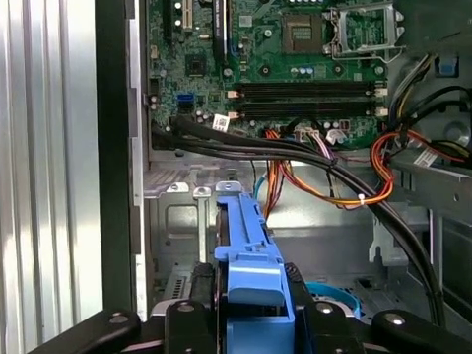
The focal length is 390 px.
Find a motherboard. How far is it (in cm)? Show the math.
Position in the image: (273, 31)
Edge pixels: (147, 3), (399, 31)
Apparent size = √((399 − 147)² + (31 − 3)²) = 254 px
True size ≈ 25.1 cm
Depth = focal length × true size ÷ apparent size = 390 × 25.1 ÷ 254 = 38.5 cm
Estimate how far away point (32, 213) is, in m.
0.419
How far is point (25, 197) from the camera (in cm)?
41.9
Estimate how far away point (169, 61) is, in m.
0.398
